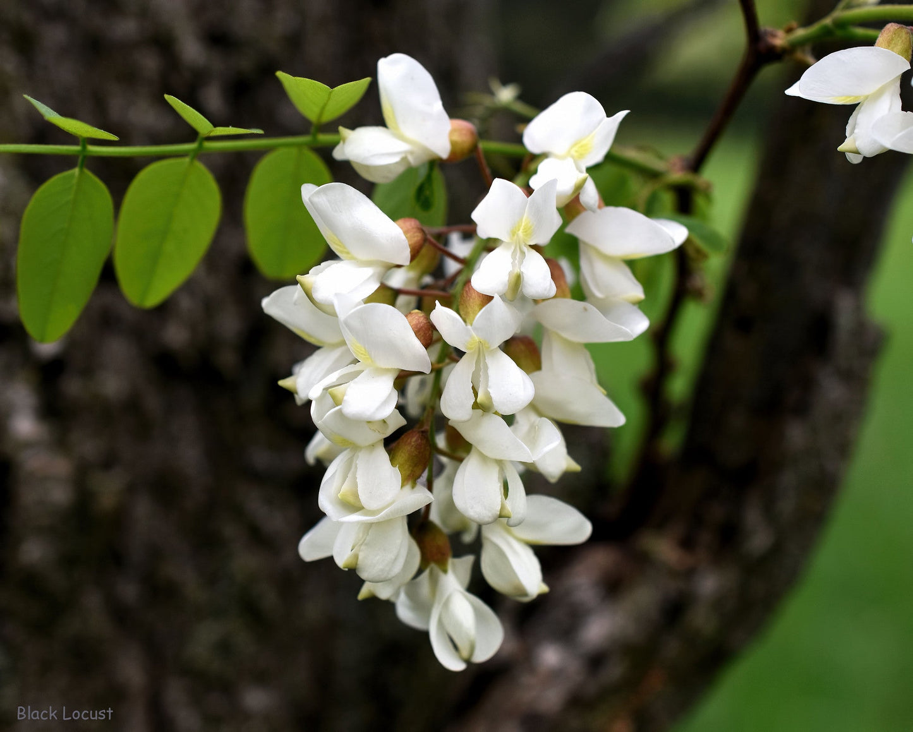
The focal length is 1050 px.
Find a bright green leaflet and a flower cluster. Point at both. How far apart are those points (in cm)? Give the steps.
Bright green leaflet: at (62, 250), depth ≈ 20.5 cm
Flower cluster: at (459, 364), depth ≈ 16.7 cm
Gap in the image plane ≈ 8.0 cm
Depth gap = 20.5 − 16.7 = 3.8 cm
Total distance = √(gap in the image plane² + depth gap²) = √(8.0² + 3.8²) = 8.9 cm
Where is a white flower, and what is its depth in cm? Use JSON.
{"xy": [402, 122], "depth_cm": 18.6}
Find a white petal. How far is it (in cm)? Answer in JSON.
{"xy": [622, 233], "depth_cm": 18.3}
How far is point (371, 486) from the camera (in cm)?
16.9
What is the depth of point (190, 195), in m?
0.217
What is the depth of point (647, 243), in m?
0.182
